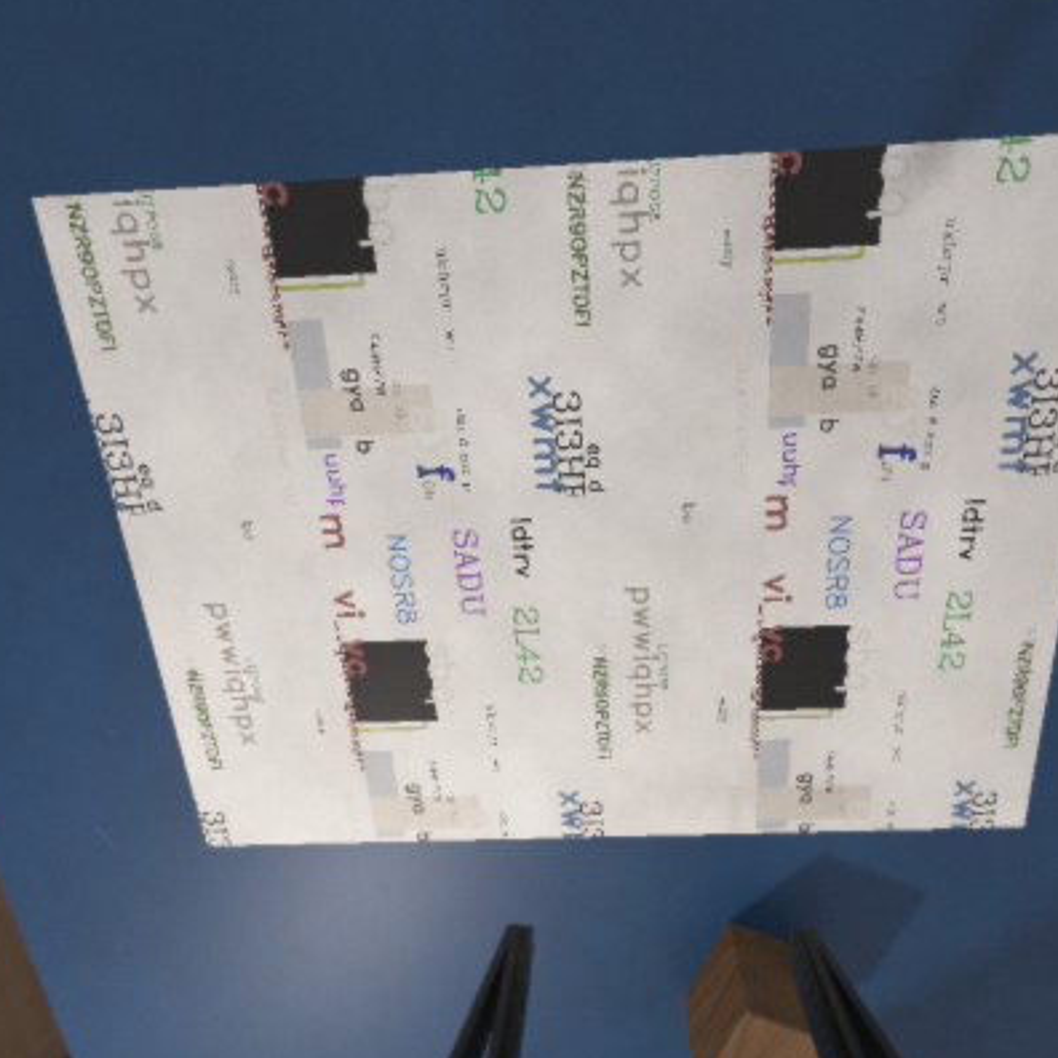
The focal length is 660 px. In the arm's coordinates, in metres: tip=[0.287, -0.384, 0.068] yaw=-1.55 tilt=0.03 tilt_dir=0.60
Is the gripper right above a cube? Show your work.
Cube: at (752, 1029)
Where the gripper would land: (641, 681)
Offset right in the picture ≈ 0.038 m
Offset up in the picture ≈ -0.105 m
Picture right, in the arm's axes = (cos(yaw), sin(yaw)) = (cos(-1.55), sin(-1.55)) = (0.021, -1.000)
Picture up, in the arm's axes = (-sin(yaw), cos(yaw)) = (1.000, 0.021)
Move = offset right * picture right + offset up * picture up = 0.038 * (0.021, -1.000) + (-0.105) * (1.000, 0.021) = (-0.104, -0.040) m
Goal = tip + move = (0.287, -0.384) + (-0.104, -0.040) = (0.183, -0.424) m
Length of the move = sqrt((-0.104)^2 + (-0.040)^2) = 0.111 m
Lined up (within 0.02 m)? 0.111 >= 0.02, so no
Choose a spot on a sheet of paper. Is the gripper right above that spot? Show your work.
Sheet of paper: at (605, 482)
Where the gripper would land: (641, 681)
Offset right in the picture ≈ -0.013 m
Offset up in the picture ≈ 0.065 m
Picture right, in the arm's axes = (cos(yaw), sin(yaw)) = (cos(-1.55), sin(-1.55)) = (0.021, -1.000)
Picture up, in the arm's axes = (-sin(yaw), cos(yaw)) = (1.000, 0.021)
Move = offset right * picture right + offset up * picture up = -0.013 * (0.021, -1.000) + 0.065 * (1.000, 0.021) = (0.065, 0.014) m
Goal = tip + move = (0.287, -0.384) + (0.065, 0.014) = (0.352, -0.370) m
Length of the move = sqrt(0.065^2 + 0.014^2) = 0.066 m
Lined up (within 0.02 m)? 0.066 >= 0.02, so no
